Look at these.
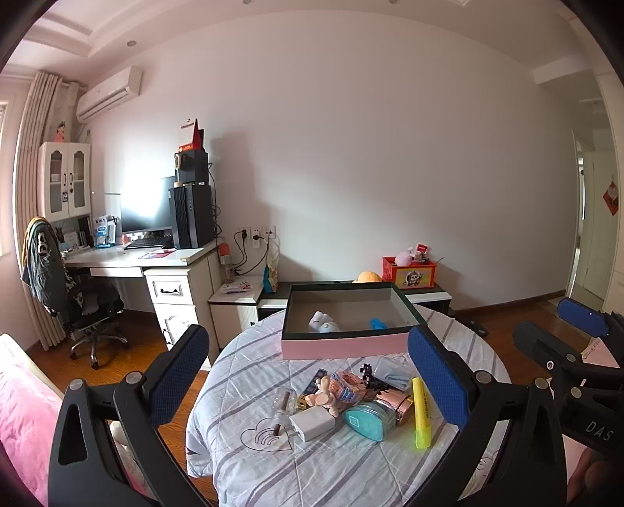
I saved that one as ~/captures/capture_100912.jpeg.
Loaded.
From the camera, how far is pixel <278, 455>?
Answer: 221 millimetres
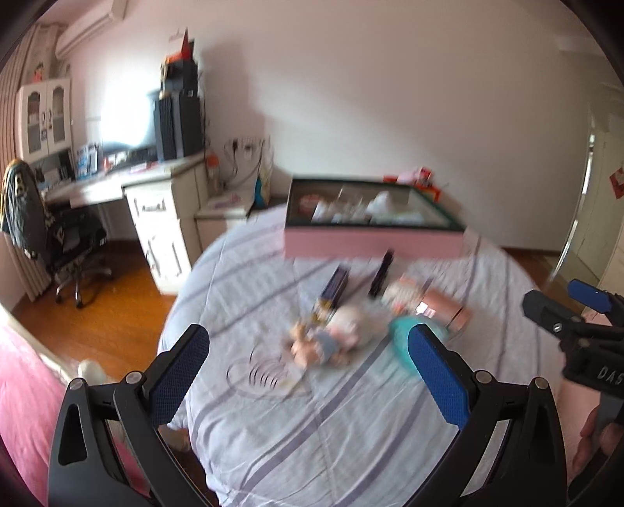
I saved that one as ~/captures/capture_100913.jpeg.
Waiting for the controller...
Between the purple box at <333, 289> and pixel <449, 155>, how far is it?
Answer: 1648 millimetres
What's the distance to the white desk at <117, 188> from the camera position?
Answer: 898 millimetres
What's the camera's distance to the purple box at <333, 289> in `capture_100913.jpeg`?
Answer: 257 millimetres
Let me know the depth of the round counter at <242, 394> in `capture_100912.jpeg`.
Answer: 328 millimetres
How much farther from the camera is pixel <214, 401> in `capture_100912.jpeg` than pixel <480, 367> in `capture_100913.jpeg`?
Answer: 133 millimetres
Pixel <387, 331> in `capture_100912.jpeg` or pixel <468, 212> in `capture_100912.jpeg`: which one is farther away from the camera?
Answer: Pixel <468, 212> in `capture_100912.jpeg`
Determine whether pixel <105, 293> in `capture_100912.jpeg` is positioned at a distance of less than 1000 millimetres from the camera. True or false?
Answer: False
